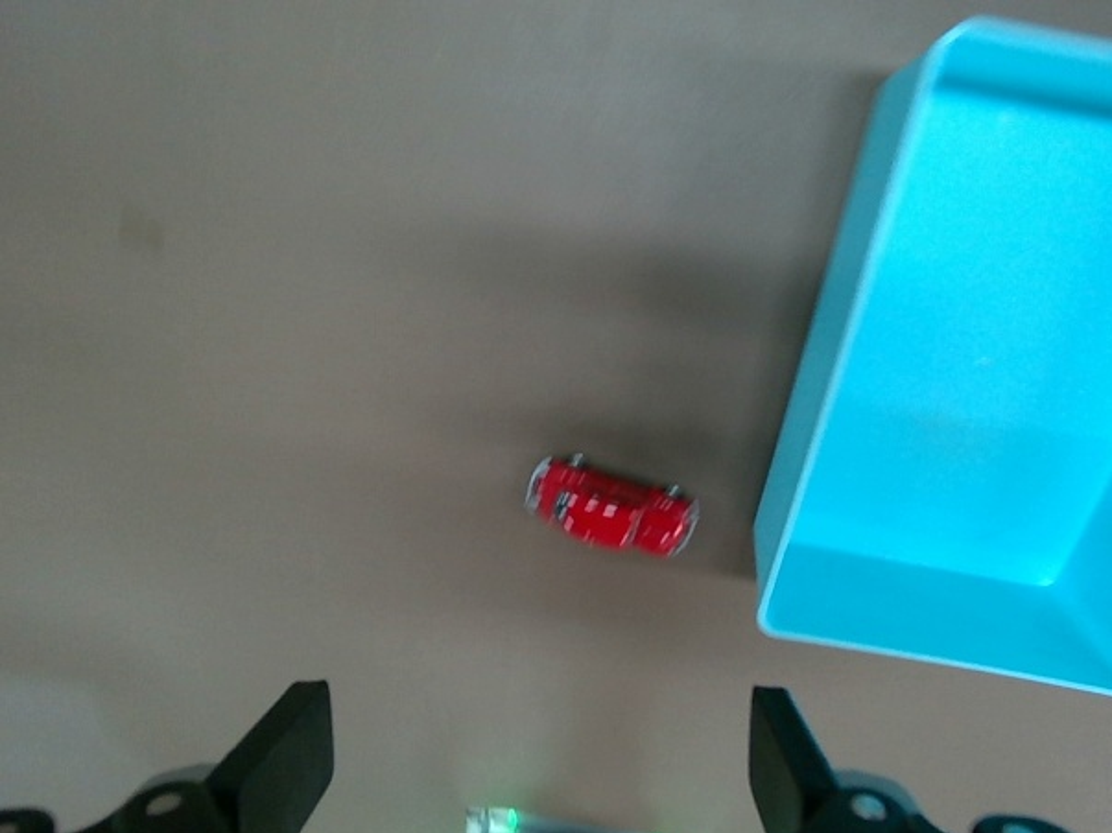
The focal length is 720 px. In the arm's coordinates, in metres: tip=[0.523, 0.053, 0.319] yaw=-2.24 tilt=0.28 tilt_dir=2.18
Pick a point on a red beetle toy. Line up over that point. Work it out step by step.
Red beetle toy: at (600, 507)
Spot straight below the gripper: (612, 352)
Gap right in the picture ≈ -0.006 m
Gap up in the picture ≈ -0.090 m
Picture right, in the arm's axes = (cos(yaw), sin(yaw)) = (cos(-2.24), sin(-2.24)) = (-0.620, -0.784)
Picture up, in the arm's axes = (-sin(yaw), cos(yaw)) = (0.784, -0.620)
Move = gap right × picture right + gap up × picture up = -0.006 × (-0.620, -0.784) + (-0.090) × (0.784, -0.620) = (-0.067, 0.061) m
Target = tip + move = (0.523, 0.053) + (-0.067, 0.061) = (0.456, 0.114) m
Length of the move = √((-0.067)² + 0.061²) = 0.091 m
Lined up before the move (within 0.02 m)? 0.091 ≥ 0.02, so no
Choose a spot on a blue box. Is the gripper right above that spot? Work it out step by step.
Blue box: at (969, 507)
Spot straight below the gripper: (612, 352)
Gap right in the picture ≈ 0.244 m
Gap up in the picture ≈ -0.108 m
Picture right, in the arm's axes = (cos(yaw), sin(yaw)) = (cos(-2.24), sin(-2.24)) = (-0.620, -0.784)
Picture up, in the arm's axes = (-sin(yaw), cos(yaw)) = (0.784, -0.620)
Move = gap right × picture right + gap up × picture up = 0.244 × (-0.620, -0.784) + (-0.108) × (0.784, -0.620) = (-0.236, -0.124) m
Target = tip + move = (0.523, 0.053) + (-0.236, -0.124) = (0.287, -0.071) m
Length of the move = √((-0.236)² + (-0.124)²) = 0.267 m
Lined up (within 0.02 m)? 0.267 ≥ 0.02, so no
